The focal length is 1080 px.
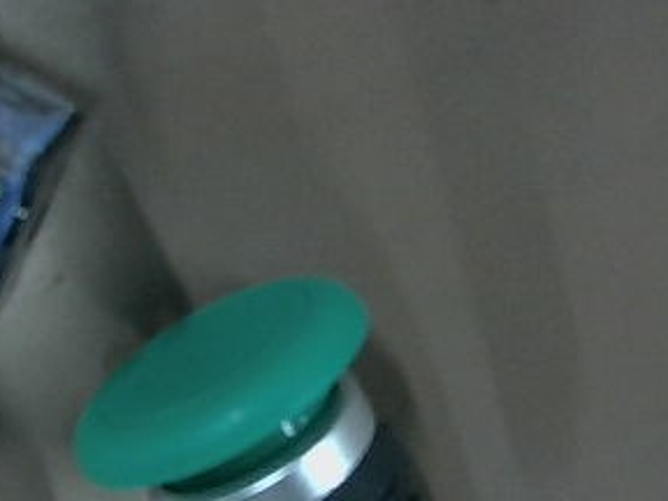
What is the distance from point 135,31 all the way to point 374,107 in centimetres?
3.2

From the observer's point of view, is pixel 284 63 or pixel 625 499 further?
pixel 625 499

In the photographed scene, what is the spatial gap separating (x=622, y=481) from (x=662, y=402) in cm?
1.3

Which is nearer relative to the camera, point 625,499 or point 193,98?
point 193,98

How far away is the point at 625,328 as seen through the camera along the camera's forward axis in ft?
0.502

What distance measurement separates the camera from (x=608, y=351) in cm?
15.4

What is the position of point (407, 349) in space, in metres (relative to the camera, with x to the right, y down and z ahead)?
(0.010, 0.014, 0.151)

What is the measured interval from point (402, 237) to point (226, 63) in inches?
1.31

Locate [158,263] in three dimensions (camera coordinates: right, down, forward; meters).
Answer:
(-0.024, 0.002, 0.145)

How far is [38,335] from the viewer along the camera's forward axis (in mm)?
145

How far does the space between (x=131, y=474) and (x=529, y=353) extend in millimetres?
62

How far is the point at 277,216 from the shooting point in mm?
144

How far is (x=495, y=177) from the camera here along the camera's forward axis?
0.146 metres

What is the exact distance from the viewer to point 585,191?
0.147 meters

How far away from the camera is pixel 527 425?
156 millimetres

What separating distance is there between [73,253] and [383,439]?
1.91 inches

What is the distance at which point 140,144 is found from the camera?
140 mm

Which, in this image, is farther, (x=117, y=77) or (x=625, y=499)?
(x=625, y=499)

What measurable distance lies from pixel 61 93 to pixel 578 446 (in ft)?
0.288

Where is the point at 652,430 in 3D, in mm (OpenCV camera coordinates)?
(46, 26, 158)

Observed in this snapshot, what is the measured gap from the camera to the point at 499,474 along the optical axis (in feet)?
0.516
